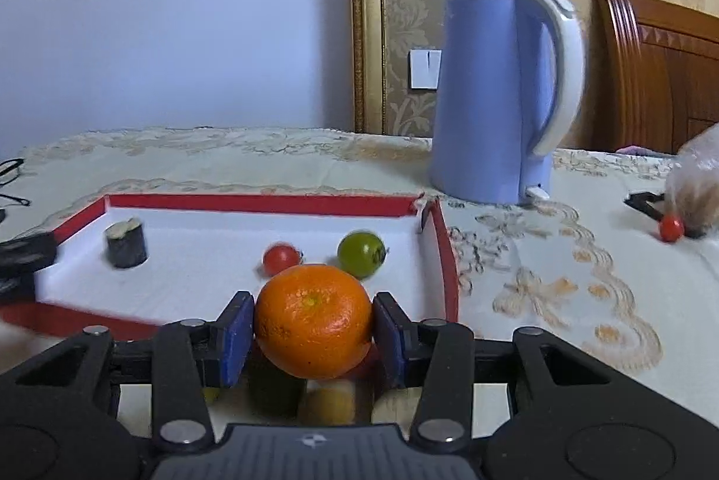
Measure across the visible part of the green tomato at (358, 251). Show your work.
Real size ≈ 3.3 cm
Edge pixels: (344, 237), (376, 269)
Size in pixels = √((376 - 344)² + (269 - 237)²) = 45 px
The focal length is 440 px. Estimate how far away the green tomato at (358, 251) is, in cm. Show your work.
Distance from the camera = focal length × real size / size in pixels = 440 × 3.3 / 45 = 32.3 cm
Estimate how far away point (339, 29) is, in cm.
103.5
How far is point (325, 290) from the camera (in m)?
0.133
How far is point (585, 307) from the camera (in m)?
0.263
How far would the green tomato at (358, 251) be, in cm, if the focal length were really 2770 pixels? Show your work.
Distance from the camera = focal length × real size / size in pixels = 2770 × 3.3 / 45 = 203.1 cm
